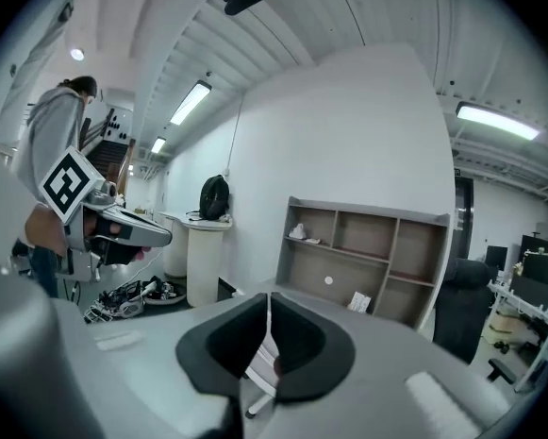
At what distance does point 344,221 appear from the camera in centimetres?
81.2

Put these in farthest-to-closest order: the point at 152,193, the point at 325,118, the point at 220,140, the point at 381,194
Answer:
the point at 152,193, the point at 220,140, the point at 325,118, the point at 381,194

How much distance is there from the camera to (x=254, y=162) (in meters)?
1.334

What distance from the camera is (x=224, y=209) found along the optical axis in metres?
1.492

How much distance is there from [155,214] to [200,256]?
4.964m

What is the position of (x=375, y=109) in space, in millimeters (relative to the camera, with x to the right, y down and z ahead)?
(672, -719, 694)

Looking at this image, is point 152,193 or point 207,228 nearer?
point 207,228

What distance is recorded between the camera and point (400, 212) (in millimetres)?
620

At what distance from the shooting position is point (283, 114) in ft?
3.795

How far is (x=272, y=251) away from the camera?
1132 millimetres

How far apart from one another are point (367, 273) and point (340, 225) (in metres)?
0.321

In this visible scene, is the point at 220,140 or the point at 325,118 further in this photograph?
the point at 220,140

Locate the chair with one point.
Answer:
(261, 365)

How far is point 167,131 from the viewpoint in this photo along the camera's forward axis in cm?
266.6

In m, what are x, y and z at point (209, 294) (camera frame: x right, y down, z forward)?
(-0.549, 0.642, 1.076)

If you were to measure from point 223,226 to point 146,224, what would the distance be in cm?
102.0

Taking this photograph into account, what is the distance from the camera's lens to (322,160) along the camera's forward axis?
3.039 feet

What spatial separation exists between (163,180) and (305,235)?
527.6cm
